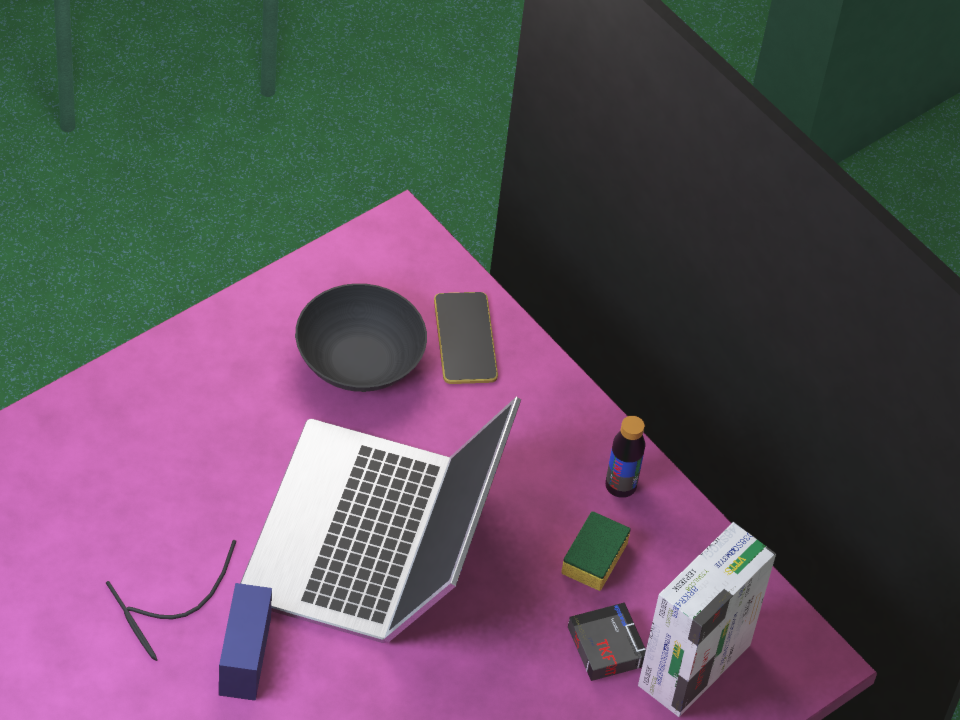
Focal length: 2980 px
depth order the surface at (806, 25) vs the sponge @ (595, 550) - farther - the surface at (806, 25)
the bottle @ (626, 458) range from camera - 3.94 m
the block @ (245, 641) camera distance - 3.74 m
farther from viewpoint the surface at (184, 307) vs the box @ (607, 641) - the surface at (184, 307)
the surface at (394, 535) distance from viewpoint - 3.93 m
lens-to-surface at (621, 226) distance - 4.27 m
